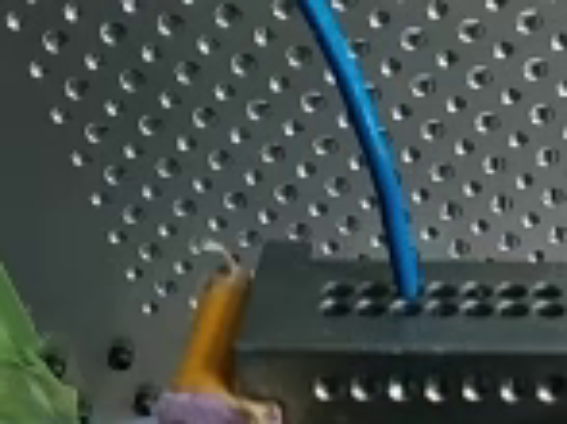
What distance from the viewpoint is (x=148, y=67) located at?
39.8 centimetres

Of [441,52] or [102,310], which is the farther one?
[102,310]

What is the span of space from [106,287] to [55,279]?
0.75 inches

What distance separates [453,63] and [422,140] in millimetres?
34

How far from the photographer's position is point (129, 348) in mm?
494

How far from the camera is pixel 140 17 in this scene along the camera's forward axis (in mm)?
385

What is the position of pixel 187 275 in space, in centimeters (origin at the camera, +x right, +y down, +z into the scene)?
(-3.7, 2.5, 46.2)

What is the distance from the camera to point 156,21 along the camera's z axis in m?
0.385

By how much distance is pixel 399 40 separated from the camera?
38.2cm

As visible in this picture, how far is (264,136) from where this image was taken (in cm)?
41.4

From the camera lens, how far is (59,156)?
0.427 m

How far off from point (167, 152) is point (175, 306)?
7.8 centimetres

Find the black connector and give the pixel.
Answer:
(437, 337)

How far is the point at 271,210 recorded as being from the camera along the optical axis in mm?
437

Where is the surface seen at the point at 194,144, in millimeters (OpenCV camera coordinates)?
(-32, -24, 423)

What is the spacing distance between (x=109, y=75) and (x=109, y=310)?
116 mm
